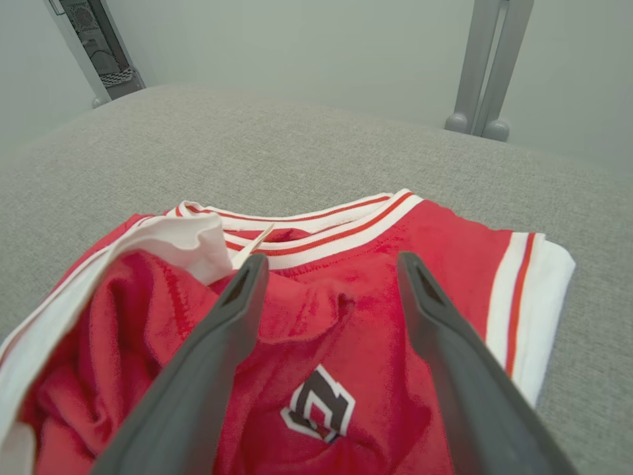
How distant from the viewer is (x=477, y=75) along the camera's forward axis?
52.1 centimetres

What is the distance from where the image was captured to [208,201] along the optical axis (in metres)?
0.249

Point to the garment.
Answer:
[320,342]

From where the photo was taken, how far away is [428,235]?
0.601ft

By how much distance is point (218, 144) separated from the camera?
31.1 cm

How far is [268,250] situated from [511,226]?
0.153m

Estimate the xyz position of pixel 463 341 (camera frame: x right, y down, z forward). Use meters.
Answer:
(0.033, 0.024, 0.074)

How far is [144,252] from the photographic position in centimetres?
12.7

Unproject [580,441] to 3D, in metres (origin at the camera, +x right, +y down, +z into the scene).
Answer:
(0.104, 0.080, 0.123)

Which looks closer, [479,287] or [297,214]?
[479,287]

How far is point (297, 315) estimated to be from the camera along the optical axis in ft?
0.443

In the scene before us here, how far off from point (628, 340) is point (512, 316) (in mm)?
60

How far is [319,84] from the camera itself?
2.262 ft

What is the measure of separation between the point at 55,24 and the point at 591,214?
97.8 centimetres

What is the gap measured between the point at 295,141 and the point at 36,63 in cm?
74.3

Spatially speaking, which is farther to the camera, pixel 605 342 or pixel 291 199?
pixel 291 199

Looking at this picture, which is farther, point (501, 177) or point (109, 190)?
point (109, 190)

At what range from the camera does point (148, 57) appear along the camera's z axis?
924 mm
